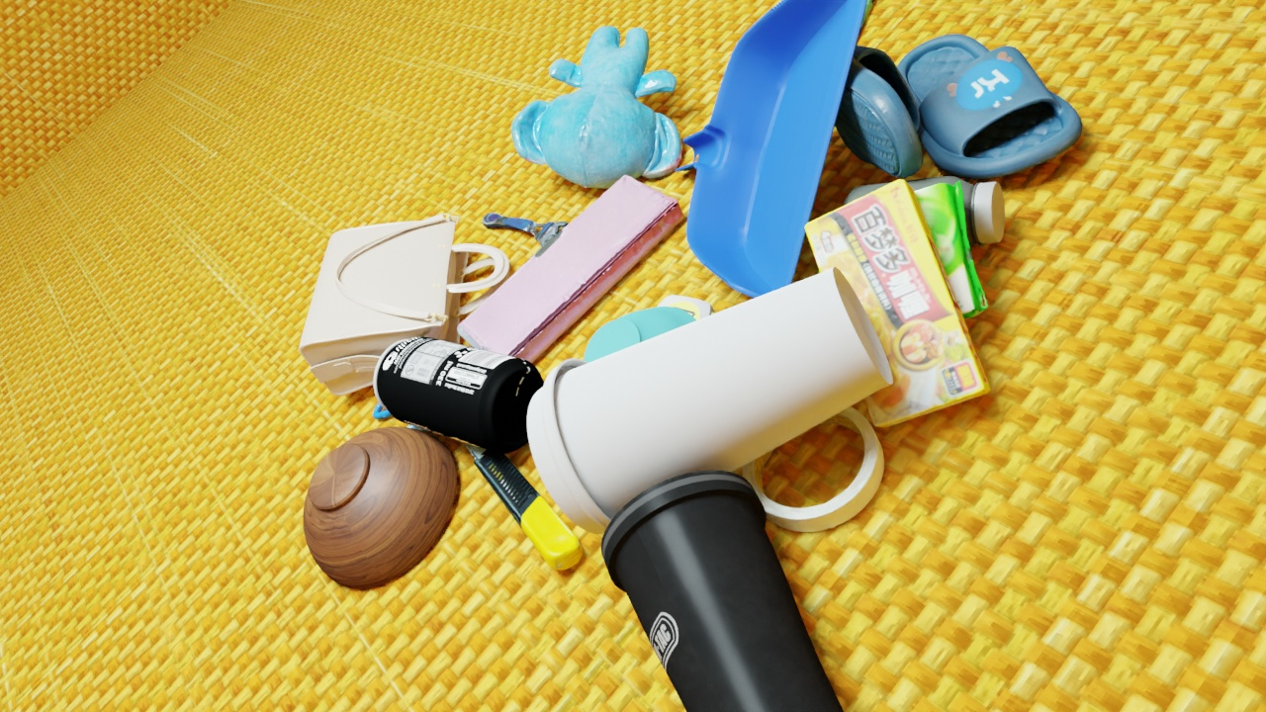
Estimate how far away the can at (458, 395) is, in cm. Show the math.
Edge pixels: (375, 370), (526, 410)
Real size across the view ~ 13.5 cm
Size in pixels = sqrt((526 - 375)**2 + (410 - 370)**2) = 156 px
Focal length ~ 910 px
Distance from the camera = focal length * real size / size in pixels = 910 * 13.5 / 156 = 78.8 cm
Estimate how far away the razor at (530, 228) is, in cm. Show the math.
Edge pixels: (482, 222), (561, 231)
Real size across the view ~ 8.6 cm
Size in pixels = sqrt((561 - 482)**2 + (231 - 222)**2) = 80 px
Distance from the camera = focal length * real size / size in pixels = 910 * 8.6 / 80 = 97.8 cm
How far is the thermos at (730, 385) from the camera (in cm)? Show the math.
Edge pixels: (537, 470), (868, 316)
Real size across the view ~ 24.3 cm
Size in pixels = sqrt((868 - 537)**2 + (470 - 316)**2) = 365 px
Distance from the camera = focal length * real size / size in pixels = 910 * 24.3 / 365 = 60.6 cm
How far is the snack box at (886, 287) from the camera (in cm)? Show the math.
Edge pixels: (858, 198), (933, 411)
Real size across the view ~ 15.2 cm
Size in pixels = sqrt((933 - 858)**2 + (411 - 198)**2) = 226 px
Distance from the camera = focal length * real size / size in pixels = 910 * 15.2 / 226 = 61.2 cm
